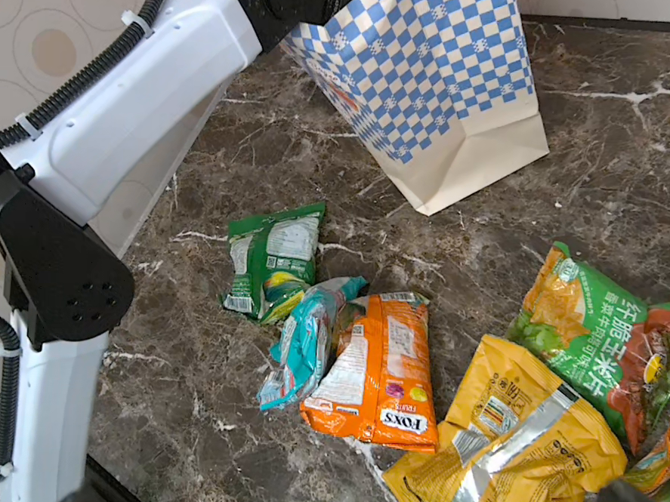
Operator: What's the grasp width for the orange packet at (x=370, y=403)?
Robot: around 0.103 m
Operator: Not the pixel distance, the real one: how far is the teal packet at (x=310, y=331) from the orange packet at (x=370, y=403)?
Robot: around 0.084 m
